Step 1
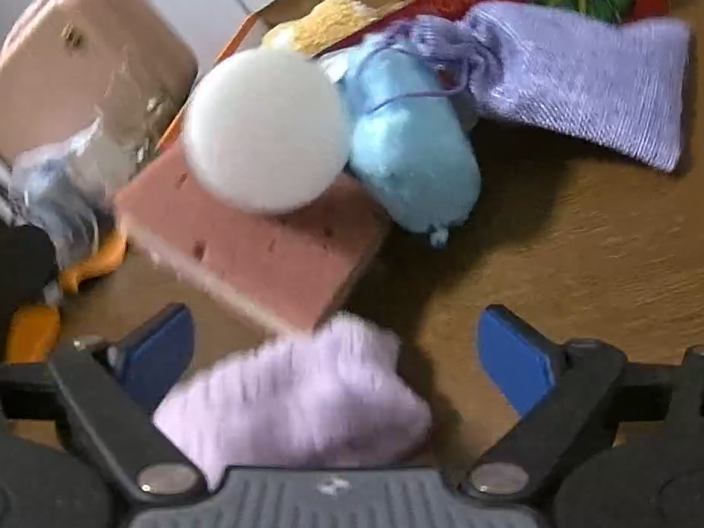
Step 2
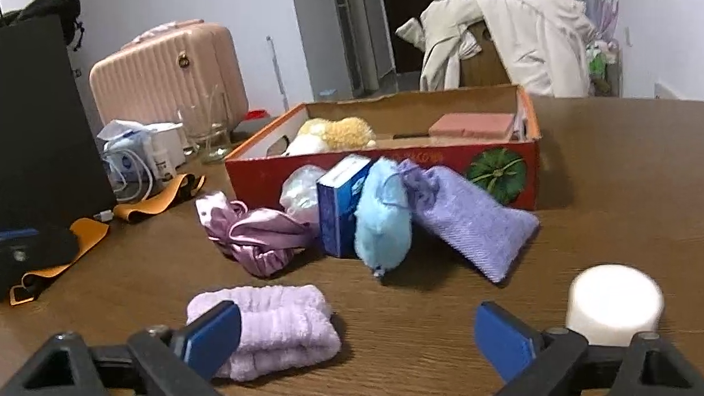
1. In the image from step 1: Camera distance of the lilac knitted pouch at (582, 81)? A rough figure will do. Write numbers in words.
Twenty-one centimetres
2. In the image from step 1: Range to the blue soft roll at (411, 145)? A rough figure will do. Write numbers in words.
Nineteen centimetres
